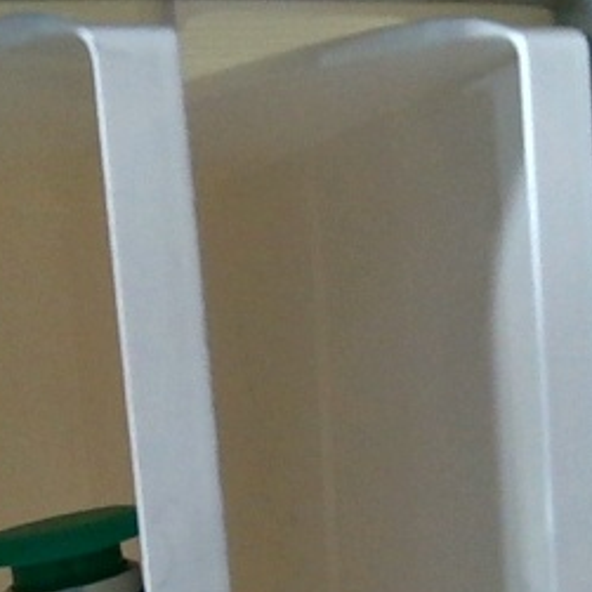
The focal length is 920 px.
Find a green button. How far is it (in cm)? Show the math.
Position in the image: (60, 553)
Edges: (49, 519), (63, 589)
Span in pixels = √((63 − 49)² + (589 − 519)²) = 71 px
Actual span ≈ 1.6 cm
Depth = focal length × actual span / span in pixels = 920 × 1.6 / 71 = 20.7 cm
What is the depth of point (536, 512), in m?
0.15
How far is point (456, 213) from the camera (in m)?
0.17
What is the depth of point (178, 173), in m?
0.12
